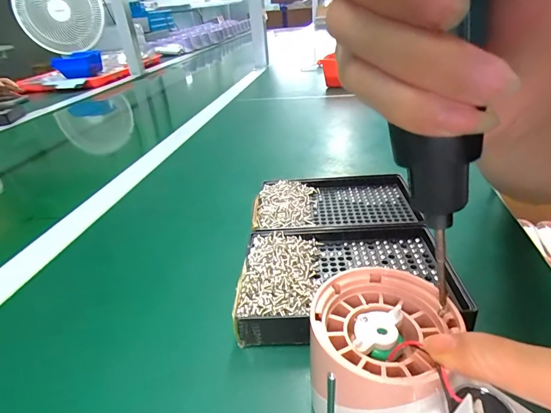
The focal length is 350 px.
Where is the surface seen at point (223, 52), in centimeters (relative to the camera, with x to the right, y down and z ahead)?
(-27.9, -83.2, 191.5)

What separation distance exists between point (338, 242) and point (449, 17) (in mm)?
194

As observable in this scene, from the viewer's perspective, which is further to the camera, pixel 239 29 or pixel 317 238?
pixel 239 29

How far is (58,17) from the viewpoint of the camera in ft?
4.661

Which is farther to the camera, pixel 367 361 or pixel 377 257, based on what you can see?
pixel 377 257

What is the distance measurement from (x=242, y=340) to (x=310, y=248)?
0.085 m

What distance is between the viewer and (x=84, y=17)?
1.407m

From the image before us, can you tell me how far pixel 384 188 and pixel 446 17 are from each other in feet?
0.836

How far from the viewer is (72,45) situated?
5.244 feet

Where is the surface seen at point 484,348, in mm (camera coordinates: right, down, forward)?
(70, 48, 119)

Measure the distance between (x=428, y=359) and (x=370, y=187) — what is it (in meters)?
0.224

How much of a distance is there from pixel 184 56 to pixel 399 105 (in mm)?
1620

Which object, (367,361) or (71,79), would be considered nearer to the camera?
(367,361)

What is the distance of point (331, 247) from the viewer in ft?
0.871

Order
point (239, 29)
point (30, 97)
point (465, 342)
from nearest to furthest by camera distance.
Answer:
1. point (465, 342)
2. point (30, 97)
3. point (239, 29)

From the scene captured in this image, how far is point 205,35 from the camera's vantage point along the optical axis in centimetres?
175.9

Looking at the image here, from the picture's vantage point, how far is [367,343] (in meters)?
0.151

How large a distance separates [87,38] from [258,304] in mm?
1777

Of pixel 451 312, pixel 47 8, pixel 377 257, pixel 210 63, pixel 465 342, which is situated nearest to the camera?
pixel 465 342

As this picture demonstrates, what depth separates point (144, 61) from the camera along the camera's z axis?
126.6 centimetres

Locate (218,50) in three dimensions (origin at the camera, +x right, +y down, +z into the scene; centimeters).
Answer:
(-29.8, -81.5, 185.5)

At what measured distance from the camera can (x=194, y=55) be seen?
63.55 inches

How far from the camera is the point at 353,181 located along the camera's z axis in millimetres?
348
